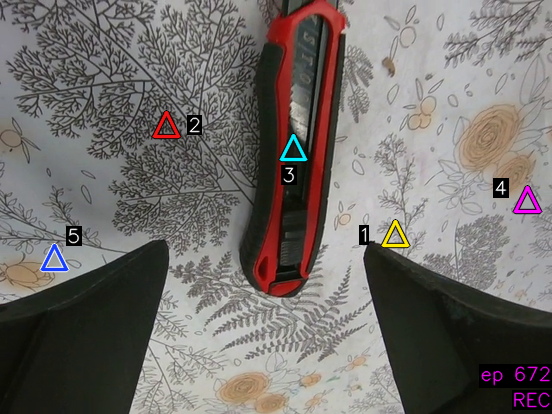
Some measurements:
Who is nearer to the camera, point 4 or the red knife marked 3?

the red knife marked 3

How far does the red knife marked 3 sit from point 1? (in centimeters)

~10.3cm

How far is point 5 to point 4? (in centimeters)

~28.7cm

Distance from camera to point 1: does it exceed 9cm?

yes

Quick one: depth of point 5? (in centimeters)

~15.6cm

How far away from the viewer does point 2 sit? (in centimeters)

~13.8cm

